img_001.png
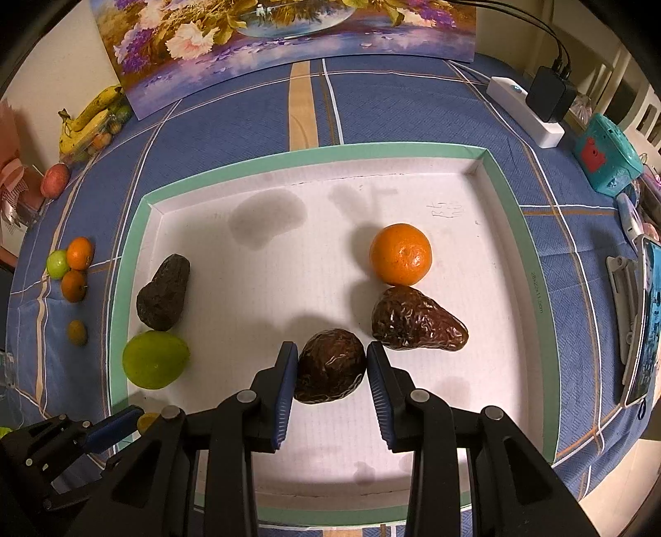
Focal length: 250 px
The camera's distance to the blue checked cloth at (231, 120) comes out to 9 inches.
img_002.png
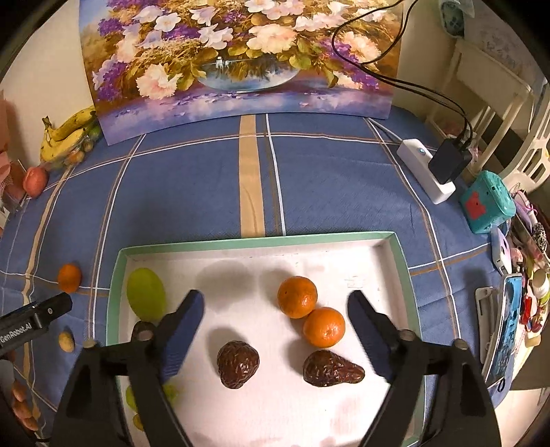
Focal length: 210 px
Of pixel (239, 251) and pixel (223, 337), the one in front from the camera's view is pixel (223, 337).
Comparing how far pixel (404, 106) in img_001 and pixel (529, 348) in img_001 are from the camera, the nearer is pixel (529, 348) in img_001.
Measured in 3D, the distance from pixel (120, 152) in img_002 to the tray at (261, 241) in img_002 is 13 inches.
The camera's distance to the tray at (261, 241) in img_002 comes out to 7 inches.
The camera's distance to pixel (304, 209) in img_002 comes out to 9 inches.
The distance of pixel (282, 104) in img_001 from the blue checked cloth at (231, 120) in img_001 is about 2 inches.
